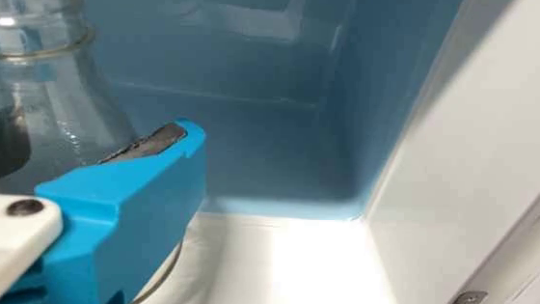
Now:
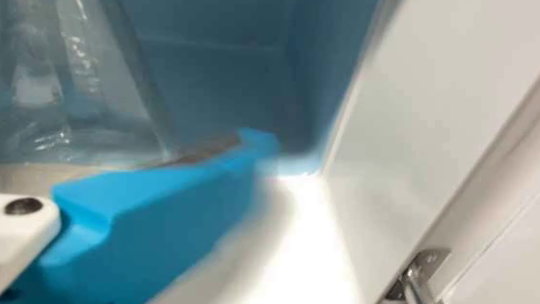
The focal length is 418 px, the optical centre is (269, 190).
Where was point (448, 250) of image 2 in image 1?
[485, 293]
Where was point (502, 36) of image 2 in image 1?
[532, 130]
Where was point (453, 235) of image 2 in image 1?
[491, 281]
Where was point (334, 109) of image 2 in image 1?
[377, 163]
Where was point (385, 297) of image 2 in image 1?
out of view
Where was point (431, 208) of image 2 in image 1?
[472, 259]
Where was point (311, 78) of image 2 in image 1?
[353, 133]
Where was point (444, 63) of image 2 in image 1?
[481, 141]
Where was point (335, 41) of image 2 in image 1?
[377, 105]
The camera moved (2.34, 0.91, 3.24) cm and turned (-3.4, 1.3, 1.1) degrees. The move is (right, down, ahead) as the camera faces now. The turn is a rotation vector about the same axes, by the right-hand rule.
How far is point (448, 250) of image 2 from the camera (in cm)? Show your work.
Same point in image 1: (485, 293)
Lens distortion: small
Corrected for the turn = (485, 293) rotated by (3.4, -1.3, -1.1) degrees = (472, 262)
Shift in x = 472 − 448 = 24 px
Pixels from centre = 472 − 269 = 203 px
Depth = (focal length × move right − pixels from centre × move ahead) / shift = (418 × 2.34 − 203 × 3.24) / 24 = (978.12 − 657.72) / 24 = 320.4 / 24 = 13.3 cm
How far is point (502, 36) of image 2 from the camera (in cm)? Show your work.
Same point in image 1: (532, 130)
Lens distortion: small
Corrected for the turn = (532, 130) rotated by (3.4, -1.3, -1.1) degrees = (520, 100)
Shift in y = 100 − 36 = 64 px
Pixels from centre = 100 − 190 = -90 px
Depth = (focal length × move down − pixels from centre × move ahead) / shift = (418 × 0.91 − (-90) × 3.24) / 64 = (380.38 − (-291.6)) / 64 = 671.98 / 64 = 10.5 cm
